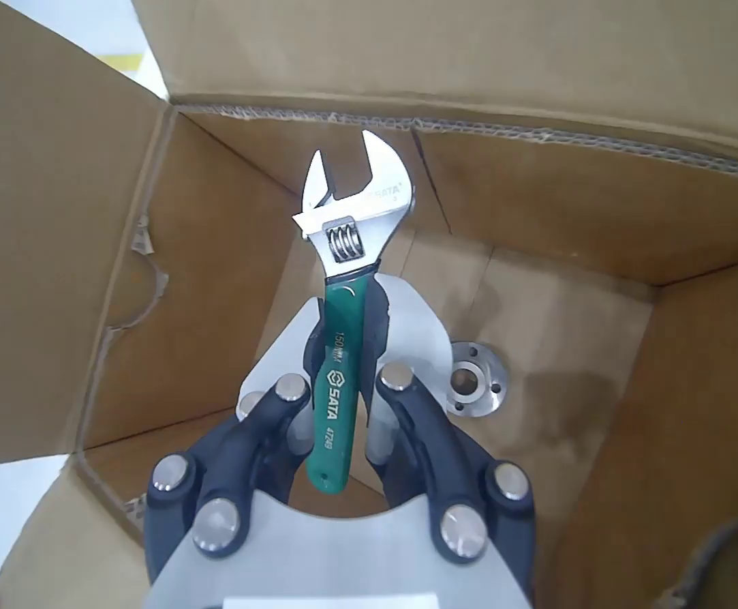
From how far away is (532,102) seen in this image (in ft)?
0.34

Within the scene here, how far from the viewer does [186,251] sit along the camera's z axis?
0.21 meters

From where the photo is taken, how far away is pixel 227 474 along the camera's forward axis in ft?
0.21

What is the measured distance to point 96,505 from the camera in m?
0.17

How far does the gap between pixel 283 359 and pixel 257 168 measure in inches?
7.95

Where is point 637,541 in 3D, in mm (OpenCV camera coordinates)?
(123, 108, 145)

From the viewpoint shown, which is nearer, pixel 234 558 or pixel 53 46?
pixel 234 558

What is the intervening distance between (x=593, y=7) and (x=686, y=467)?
0.17 meters

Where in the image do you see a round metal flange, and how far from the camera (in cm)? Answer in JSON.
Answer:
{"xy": [473, 385], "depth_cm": 24.1}

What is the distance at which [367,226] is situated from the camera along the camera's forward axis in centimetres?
12.3

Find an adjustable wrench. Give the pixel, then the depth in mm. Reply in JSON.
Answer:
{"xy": [350, 227], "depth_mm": 123}

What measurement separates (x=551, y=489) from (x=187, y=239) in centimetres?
30.8

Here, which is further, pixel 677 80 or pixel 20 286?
pixel 20 286

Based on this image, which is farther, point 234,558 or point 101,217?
point 101,217

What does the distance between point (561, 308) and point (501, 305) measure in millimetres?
40

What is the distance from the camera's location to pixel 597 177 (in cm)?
12.1

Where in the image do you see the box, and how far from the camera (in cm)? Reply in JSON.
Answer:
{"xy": [26, 227], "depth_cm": 13.7}

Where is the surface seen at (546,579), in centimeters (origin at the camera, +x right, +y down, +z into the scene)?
(12.0, 18.6, 21.5)

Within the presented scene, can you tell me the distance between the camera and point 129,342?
198 millimetres

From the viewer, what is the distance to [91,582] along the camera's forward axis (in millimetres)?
140
